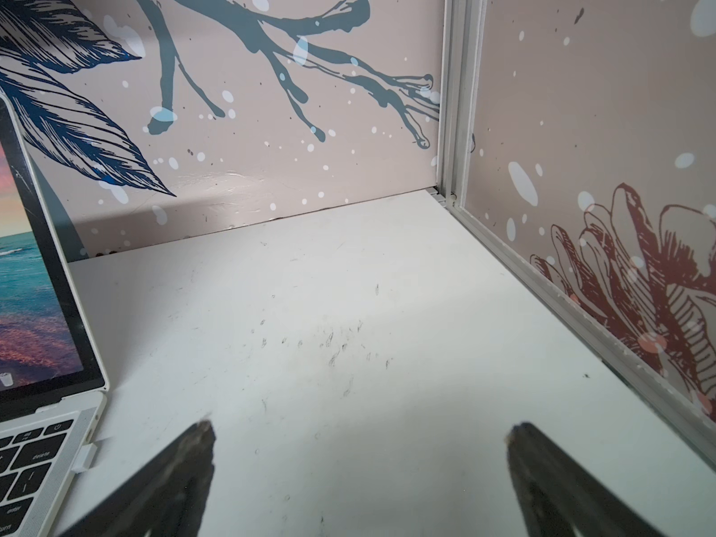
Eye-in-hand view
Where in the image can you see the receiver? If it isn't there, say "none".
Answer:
x=87, y=458
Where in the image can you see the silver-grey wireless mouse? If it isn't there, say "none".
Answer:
none
